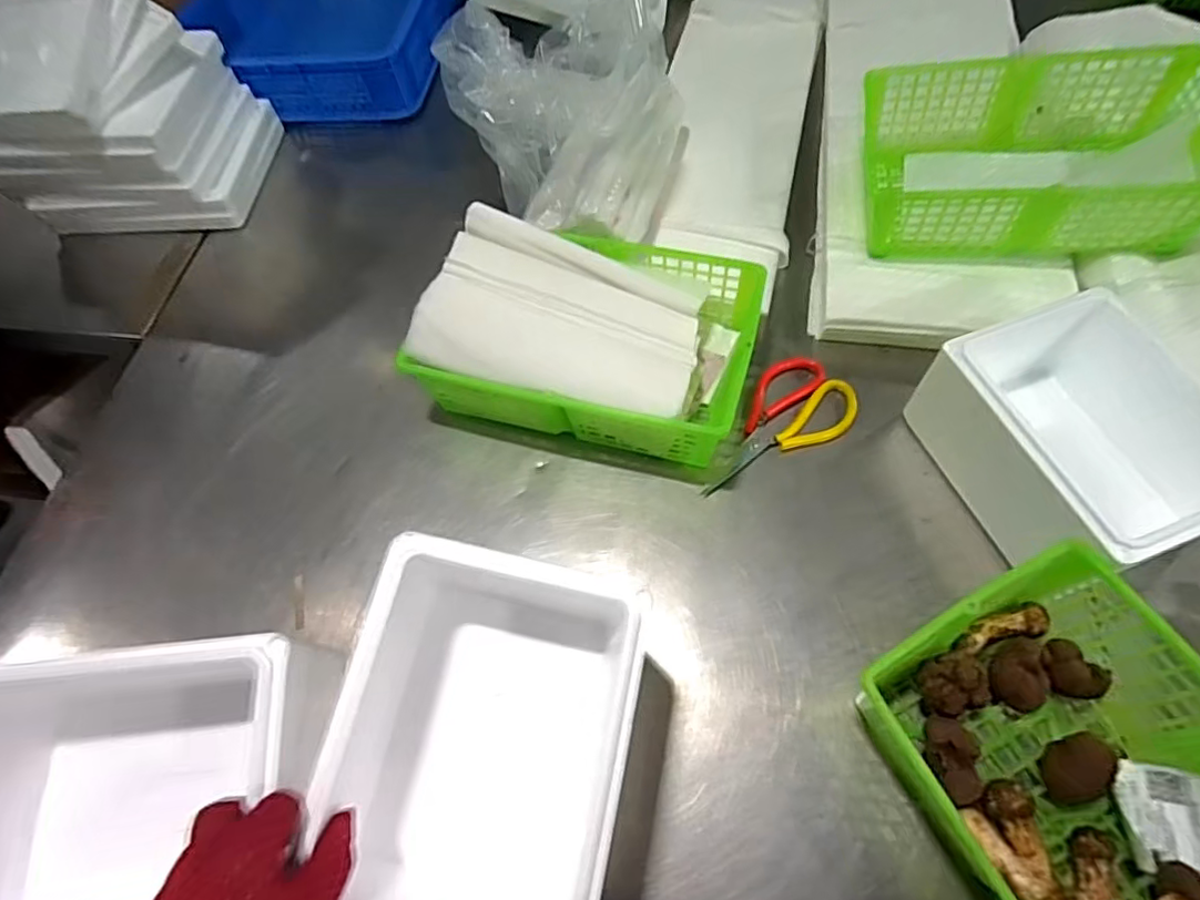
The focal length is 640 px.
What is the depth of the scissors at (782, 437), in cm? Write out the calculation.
Edge pixels: (701, 490), (854, 421)
Physical size across the line of sight ~ 18.4 cm
Size in pixels = sqrt((854 - 701)**2 + (490 - 421)**2) = 168 px
Distance from the camera = focal length * physical size / size in pixels = 640 * 18.4 / 168 = 70.1 cm
